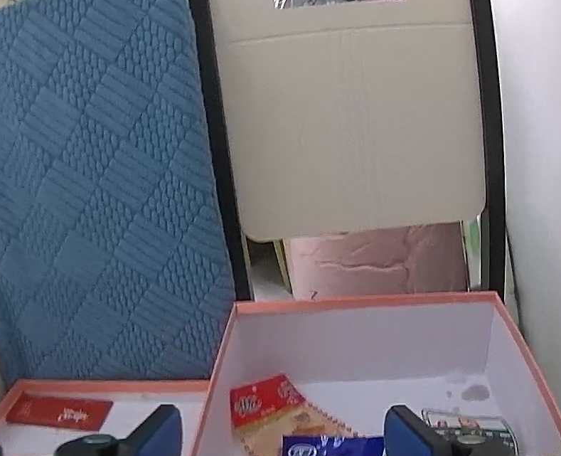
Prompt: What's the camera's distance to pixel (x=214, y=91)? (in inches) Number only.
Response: 21.9

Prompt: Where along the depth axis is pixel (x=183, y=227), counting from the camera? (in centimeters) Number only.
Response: 56.5

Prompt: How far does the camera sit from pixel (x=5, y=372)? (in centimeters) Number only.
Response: 63.7

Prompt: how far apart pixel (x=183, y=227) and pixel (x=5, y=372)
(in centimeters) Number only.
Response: 34.5

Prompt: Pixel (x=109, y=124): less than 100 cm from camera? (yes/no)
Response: Yes.

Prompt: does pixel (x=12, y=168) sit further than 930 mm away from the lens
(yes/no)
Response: No.

